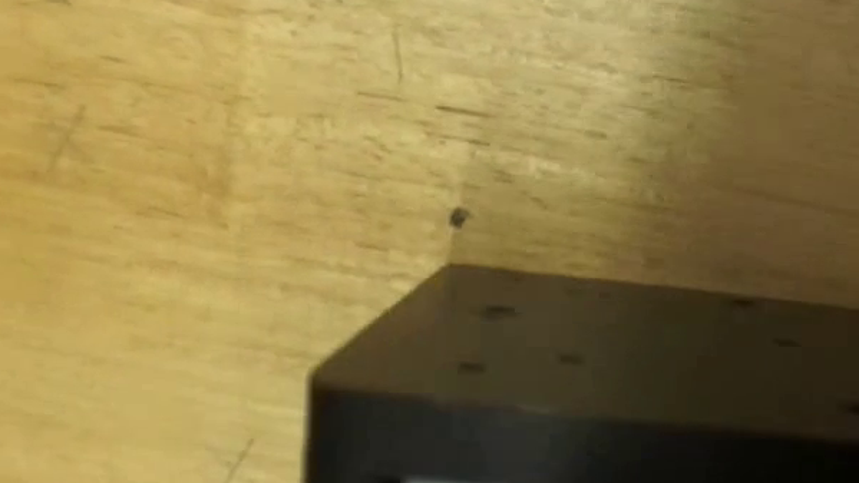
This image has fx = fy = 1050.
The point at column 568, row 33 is 0 mm above the tabletop.
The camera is 249 mm above the tabletop.
